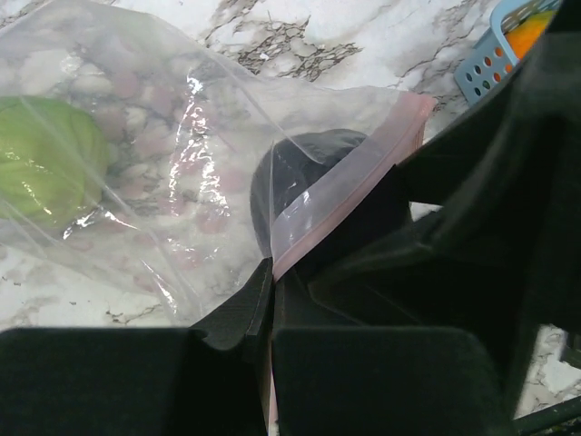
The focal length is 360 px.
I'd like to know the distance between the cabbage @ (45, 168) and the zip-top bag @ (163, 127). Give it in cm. I get 10.4 centimeters.
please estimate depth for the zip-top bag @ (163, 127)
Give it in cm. 32.5 centimeters.
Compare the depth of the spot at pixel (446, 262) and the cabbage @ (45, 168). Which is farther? It's the cabbage @ (45, 168).
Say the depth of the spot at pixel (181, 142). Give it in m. 0.325 meters from the camera.
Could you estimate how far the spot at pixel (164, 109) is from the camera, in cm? Looks like 32.6 centimeters.
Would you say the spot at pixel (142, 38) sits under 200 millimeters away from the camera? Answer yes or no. no
